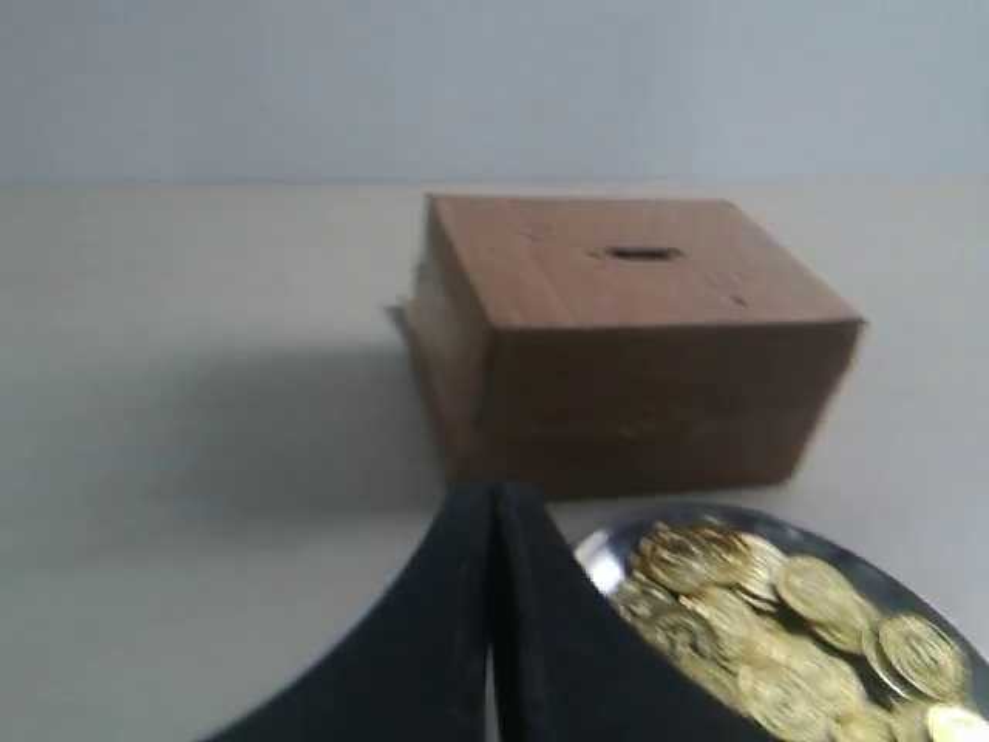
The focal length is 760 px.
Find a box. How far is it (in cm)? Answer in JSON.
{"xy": [609, 347], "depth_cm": 33.5}
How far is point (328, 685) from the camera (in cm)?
6.6
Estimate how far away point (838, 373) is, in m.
0.383
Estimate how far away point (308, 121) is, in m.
0.618
